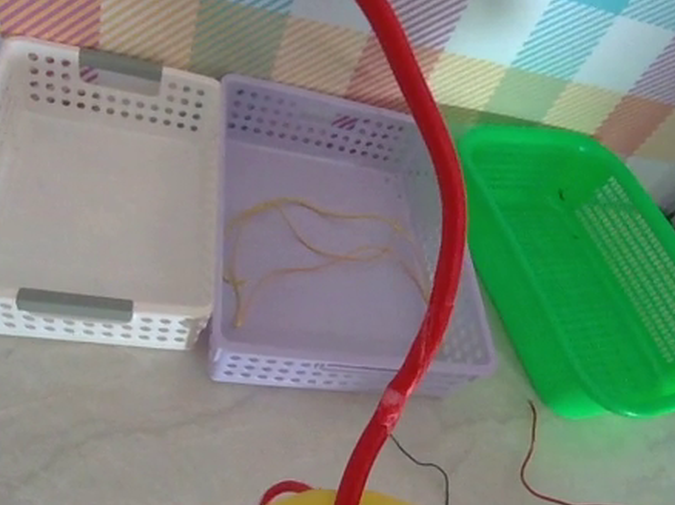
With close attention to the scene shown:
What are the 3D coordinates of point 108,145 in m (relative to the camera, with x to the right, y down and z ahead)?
(-0.241, -0.112, 0.643)

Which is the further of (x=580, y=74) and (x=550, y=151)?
(x=550, y=151)

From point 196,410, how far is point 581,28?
1.876ft

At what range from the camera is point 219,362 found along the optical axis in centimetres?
48.8

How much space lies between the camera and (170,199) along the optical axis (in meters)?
0.627

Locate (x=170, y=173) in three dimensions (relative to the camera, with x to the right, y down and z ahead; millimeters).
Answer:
(-178, -83, 648)

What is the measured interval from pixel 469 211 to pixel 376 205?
0.361 ft

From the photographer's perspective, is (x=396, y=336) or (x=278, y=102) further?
(x=278, y=102)

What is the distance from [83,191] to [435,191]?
0.370 metres

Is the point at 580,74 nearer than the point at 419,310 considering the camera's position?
No

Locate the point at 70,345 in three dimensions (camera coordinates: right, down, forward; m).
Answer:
(-0.224, 0.078, 0.500)

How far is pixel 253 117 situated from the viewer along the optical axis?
2.268 feet

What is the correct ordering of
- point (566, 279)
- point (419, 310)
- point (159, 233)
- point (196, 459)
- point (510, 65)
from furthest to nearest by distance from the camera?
point (566, 279)
point (510, 65)
point (419, 310)
point (159, 233)
point (196, 459)

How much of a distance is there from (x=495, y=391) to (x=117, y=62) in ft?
1.672

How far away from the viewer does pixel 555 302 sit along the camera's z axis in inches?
28.66

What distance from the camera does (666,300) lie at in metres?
0.723

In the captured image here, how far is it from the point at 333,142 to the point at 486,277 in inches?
9.43

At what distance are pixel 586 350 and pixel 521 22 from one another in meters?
0.373

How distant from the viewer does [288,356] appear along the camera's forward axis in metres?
0.471

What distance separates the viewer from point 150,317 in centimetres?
46.1

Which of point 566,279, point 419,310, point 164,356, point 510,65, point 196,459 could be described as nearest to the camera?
point 196,459

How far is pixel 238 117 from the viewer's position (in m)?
0.688

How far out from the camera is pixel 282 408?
530 millimetres
